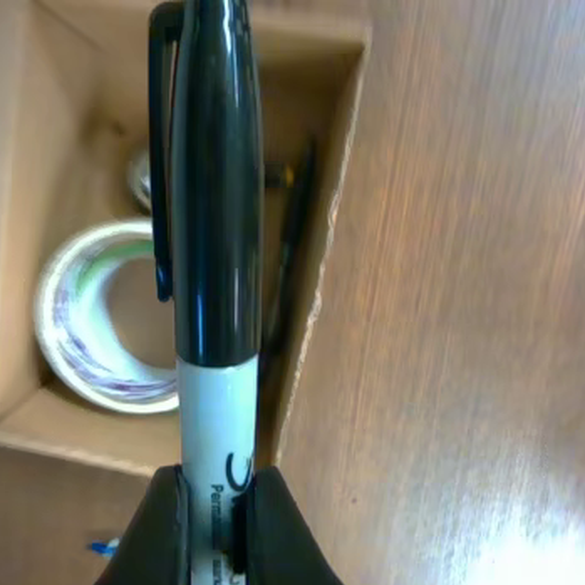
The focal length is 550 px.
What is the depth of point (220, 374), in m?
0.078
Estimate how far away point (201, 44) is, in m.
0.067
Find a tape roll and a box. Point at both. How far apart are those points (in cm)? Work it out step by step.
Tape roll: pixel (67, 336), depth ≈ 26.6 cm
Box: pixel (9, 200), depth ≈ 22.6 cm
Offset in the image plane ≈ 6.0 cm
Depth offset = 26.6 - 22.6 = 4.0 cm
Straight-line distance = sqrt(offset in the image plane^2 + depth offset^2) = sqrt(6.0^2 + 4.0^2) = 7.2 cm
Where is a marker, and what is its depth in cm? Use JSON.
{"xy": [205, 218], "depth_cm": 7.2}
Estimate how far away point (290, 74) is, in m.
0.272
